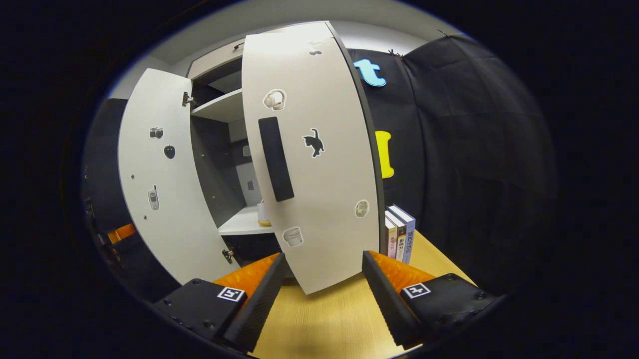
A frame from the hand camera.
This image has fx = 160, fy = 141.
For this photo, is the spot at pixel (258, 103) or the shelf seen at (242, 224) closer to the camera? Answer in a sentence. The spot at pixel (258, 103) sits closer.
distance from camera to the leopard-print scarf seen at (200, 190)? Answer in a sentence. I can't see the leopard-print scarf here.
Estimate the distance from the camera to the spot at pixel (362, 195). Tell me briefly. 38.3 centimeters.
